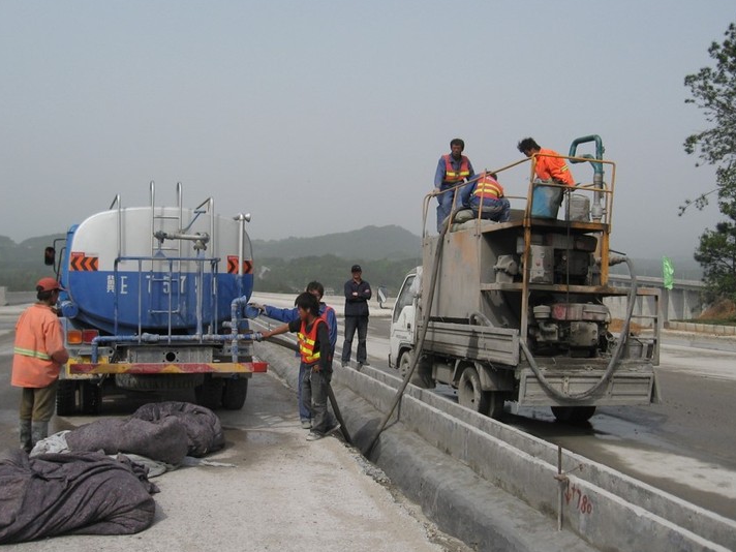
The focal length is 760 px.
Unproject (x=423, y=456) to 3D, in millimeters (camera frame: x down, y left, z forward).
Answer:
(1642, -504, 6927)

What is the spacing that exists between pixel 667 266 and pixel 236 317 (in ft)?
91.4

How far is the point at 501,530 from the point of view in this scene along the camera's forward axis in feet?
15.7

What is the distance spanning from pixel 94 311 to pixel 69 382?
4.17 feet

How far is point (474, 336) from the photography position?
927cm

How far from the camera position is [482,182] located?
32.8 feet

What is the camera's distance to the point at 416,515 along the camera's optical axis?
606cm

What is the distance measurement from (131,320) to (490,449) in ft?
17.7

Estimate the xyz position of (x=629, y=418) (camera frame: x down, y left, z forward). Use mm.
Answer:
(2067, -3797, 11072)

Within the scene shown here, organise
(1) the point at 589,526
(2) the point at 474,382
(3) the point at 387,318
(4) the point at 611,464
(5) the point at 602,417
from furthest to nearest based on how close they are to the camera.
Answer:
(3) the point at 387,318
(5) the point at 602,417
(2) the point at 474,382
(4) the point at 611,464
(1) the point at 589,526

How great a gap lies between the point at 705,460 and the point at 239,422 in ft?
18.2

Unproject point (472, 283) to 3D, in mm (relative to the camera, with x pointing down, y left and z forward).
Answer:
(98, -1326, 9598)

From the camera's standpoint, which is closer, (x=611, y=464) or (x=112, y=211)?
(x=611, y=464)

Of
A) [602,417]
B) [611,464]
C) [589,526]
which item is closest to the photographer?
[589,526]

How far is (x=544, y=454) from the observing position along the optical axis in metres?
5.74

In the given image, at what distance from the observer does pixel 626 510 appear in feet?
13.2

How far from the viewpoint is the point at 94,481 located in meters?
5.24

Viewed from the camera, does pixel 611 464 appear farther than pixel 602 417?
No

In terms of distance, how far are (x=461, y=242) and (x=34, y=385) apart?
5465mm

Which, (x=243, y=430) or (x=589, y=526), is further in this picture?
(x=243, y=430)

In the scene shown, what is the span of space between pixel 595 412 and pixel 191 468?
268 inches

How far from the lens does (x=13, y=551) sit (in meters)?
4.76

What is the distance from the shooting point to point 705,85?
34671 millimetres
